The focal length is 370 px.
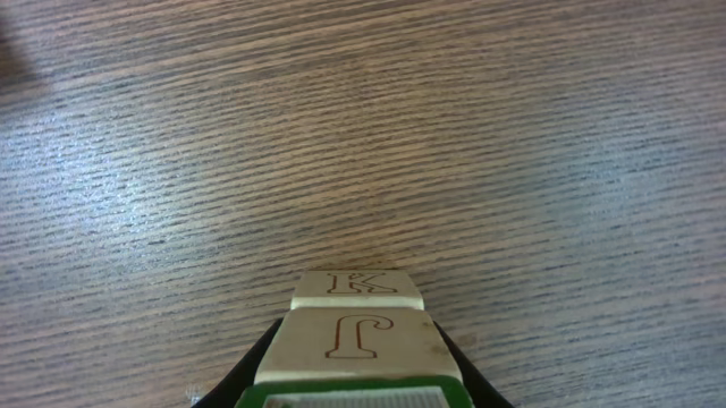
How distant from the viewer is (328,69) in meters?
0.111

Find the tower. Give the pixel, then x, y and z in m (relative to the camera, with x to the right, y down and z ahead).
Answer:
[357,339], at (0.000, 0.027, 0.072)

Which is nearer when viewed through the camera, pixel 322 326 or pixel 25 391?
pixel 322 326

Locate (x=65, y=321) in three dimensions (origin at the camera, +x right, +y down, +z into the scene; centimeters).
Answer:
(-8.9, 3.6, 11.0)

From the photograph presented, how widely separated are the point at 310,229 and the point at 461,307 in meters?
0.054

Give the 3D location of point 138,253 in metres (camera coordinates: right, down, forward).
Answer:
(-0.067, 0.015, 0.111)

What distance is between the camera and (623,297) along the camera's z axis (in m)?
0.120

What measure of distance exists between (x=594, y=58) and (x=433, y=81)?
52 mm

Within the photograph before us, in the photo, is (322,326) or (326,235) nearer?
(322,326)

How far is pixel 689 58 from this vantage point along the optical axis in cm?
11.6

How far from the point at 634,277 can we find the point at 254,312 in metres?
0.123

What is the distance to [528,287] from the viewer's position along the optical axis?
0.118m

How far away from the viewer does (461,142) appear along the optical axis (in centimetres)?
11.4

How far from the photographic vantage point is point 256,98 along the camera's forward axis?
110 mm

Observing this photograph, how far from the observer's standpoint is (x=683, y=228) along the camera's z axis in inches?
4.71

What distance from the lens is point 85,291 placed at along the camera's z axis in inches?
4.34

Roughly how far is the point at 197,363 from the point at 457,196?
0.315 ft
